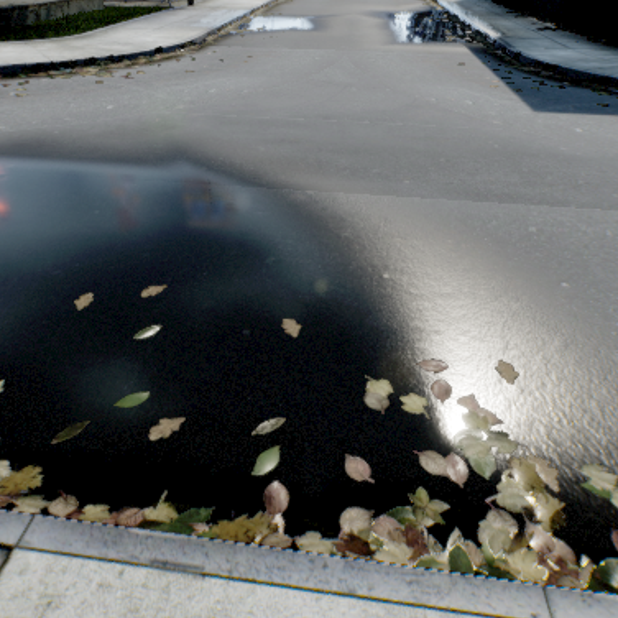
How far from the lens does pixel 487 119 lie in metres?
7.57

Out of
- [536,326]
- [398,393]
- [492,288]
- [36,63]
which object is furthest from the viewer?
[36,63]

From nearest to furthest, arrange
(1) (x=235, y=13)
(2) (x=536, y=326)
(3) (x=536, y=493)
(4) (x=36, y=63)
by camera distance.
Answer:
1. (3) (x=536, y=493)
2. (2) (x=536, y=326)
3. (4) (x=36, y=63)
4. (1) (x=235, y=13)

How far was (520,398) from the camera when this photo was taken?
3.00 meters

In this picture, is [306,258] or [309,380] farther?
[306,258]

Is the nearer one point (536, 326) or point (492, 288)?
point (536, 326)

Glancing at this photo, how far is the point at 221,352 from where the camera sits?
3196 millimetres

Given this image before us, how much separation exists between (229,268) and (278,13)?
732 inches

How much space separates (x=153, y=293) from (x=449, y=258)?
229 cm

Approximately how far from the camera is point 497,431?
2790 mm

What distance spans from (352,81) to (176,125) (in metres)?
4.08

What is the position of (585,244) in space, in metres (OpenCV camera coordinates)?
(2.32, -0.58, 4.48)

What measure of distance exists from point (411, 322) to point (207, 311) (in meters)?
1.35

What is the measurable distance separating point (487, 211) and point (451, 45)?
1063 cm

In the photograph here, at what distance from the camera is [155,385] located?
2.95 meters

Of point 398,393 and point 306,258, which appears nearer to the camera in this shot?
point 398,393

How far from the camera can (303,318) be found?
350 cm

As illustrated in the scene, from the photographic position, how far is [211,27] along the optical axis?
1405 cm

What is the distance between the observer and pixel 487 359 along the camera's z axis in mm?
3247

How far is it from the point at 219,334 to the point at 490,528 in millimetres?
1808

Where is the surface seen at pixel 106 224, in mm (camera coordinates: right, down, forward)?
(-1784, -764, 4484)

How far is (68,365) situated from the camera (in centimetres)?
305

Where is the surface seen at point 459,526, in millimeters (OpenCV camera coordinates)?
(629, 896, 2372)
